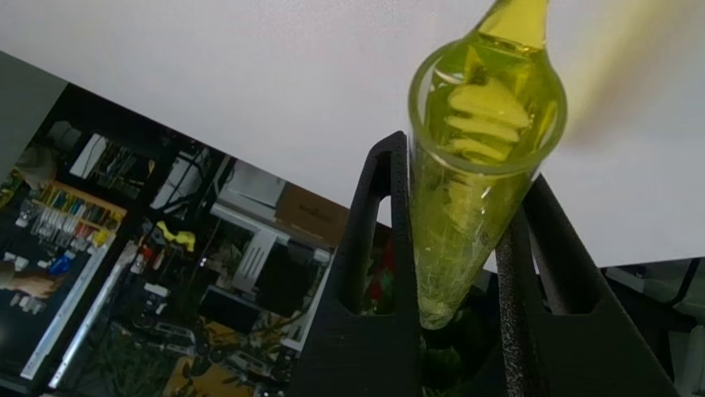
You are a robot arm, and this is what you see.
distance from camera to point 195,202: 84.6in.
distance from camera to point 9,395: 171.2in.
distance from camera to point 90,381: 138.2in.
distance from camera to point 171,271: 103.3in.
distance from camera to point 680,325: 75.6in.
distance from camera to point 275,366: 109.1in.
